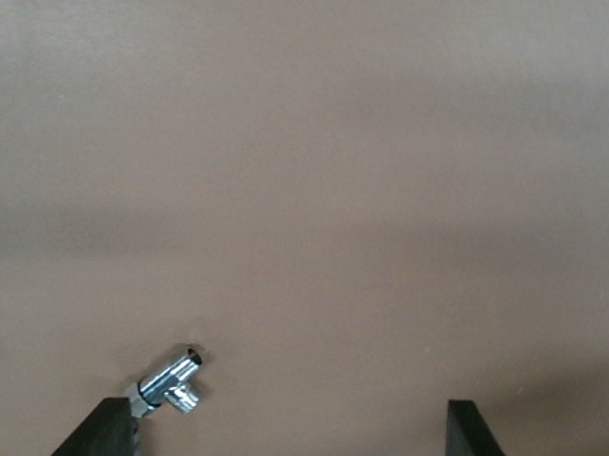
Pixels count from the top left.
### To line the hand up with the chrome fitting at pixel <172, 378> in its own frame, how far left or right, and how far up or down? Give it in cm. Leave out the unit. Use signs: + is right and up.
-9.4, -6.0

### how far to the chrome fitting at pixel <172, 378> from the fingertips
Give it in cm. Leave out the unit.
23.1

